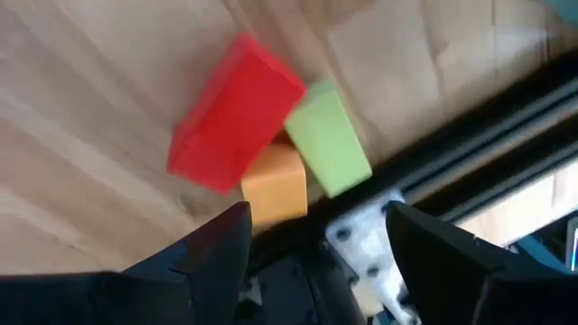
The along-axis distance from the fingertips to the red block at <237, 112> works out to 1in.
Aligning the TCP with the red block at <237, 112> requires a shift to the left.
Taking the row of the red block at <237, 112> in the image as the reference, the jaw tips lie below it.
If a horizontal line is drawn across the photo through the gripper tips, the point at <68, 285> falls below it.
